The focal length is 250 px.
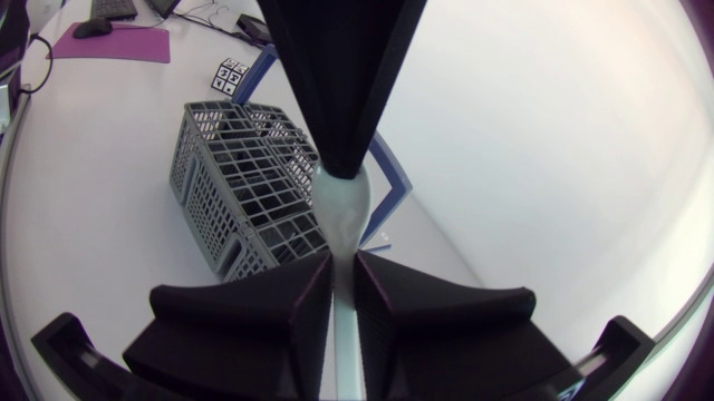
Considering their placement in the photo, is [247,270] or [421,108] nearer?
[247,270]

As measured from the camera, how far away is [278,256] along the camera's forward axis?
0.606 ft

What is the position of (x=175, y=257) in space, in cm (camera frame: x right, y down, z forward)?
(-18.9, 7.8, 22.7)

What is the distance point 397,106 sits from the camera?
754 mm

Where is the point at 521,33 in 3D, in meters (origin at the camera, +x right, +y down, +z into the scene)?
(0.499, -0.441, 0.495)

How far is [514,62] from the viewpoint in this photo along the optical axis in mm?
531

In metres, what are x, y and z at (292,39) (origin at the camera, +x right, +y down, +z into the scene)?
(-0.016, -0.044, 0.064)

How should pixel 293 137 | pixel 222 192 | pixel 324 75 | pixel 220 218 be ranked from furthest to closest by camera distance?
pixel 293 137 → pixel 220 218 → pixel 222 192 → pixel 324 75

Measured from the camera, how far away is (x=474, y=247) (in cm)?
67.1

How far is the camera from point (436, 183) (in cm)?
71.9

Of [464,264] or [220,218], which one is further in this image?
[464,264]

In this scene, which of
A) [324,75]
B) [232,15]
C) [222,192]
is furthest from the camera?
[232,15]

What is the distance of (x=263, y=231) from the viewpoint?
19.0 cm

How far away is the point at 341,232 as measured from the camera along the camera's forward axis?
0.091m

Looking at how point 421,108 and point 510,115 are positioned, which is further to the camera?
point 421,108

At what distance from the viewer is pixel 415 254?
0.538 meters

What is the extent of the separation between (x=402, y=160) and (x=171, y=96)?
648mm

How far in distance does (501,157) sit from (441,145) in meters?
0.182

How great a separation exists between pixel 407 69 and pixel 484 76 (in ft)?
0.792

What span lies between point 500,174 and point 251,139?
2.080 ft

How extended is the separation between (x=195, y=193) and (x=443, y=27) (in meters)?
0.782

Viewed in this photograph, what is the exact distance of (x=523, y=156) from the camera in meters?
0.565

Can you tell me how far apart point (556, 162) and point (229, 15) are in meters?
1.471
